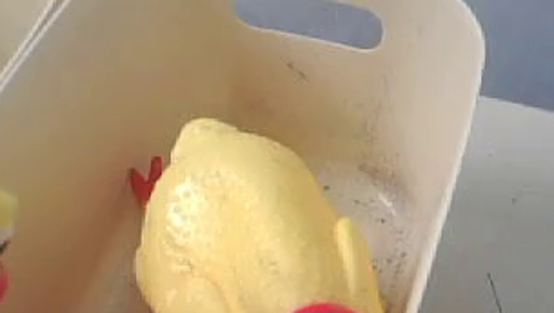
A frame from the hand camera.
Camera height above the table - 0.388 m
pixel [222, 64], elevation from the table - 0.066 m
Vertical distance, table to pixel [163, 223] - 0.122 m
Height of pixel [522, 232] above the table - 0.000 m
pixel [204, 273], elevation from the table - 0.124 m
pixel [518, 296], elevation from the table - 0.000 m
